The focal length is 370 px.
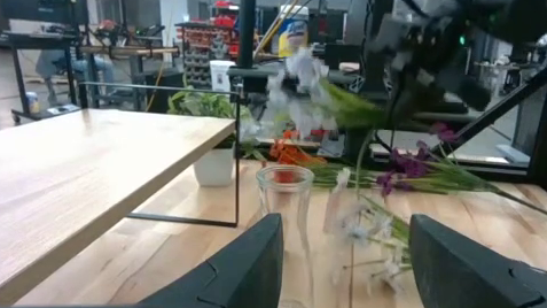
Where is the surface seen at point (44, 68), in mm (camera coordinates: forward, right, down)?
(3594, -2052, -766)

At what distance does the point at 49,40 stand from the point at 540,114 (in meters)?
3.664

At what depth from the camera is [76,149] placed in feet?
1.117

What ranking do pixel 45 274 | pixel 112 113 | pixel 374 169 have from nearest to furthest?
pixel 45 274 → pixel 112 113 → pixel 374 169

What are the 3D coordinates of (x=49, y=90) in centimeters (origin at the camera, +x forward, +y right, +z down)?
(363.8, -203.1, -57.8)

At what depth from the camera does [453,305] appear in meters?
0.074

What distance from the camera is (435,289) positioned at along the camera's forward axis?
0.083 metres

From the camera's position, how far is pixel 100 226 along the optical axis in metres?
0.222

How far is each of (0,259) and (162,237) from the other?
311 mm

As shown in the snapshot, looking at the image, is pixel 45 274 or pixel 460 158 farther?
pixel 460 158

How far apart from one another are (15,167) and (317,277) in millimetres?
291

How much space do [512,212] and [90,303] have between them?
60.6 cm

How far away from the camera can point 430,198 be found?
617 millimetres

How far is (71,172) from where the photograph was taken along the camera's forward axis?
28.6 cm

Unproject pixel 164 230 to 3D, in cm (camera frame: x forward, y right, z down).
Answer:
(50.2, -14.1, 10.1)

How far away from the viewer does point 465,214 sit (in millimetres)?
559

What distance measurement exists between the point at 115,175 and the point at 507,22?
386 mm

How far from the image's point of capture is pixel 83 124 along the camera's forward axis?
16.70 inches

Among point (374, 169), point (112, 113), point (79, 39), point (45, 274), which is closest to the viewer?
point (45, 274)

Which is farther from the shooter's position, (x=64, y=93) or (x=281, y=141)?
(x=64, y=93)

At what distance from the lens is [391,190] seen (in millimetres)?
645

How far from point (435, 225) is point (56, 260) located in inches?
7.06

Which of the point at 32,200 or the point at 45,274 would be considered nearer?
the point at 45,274
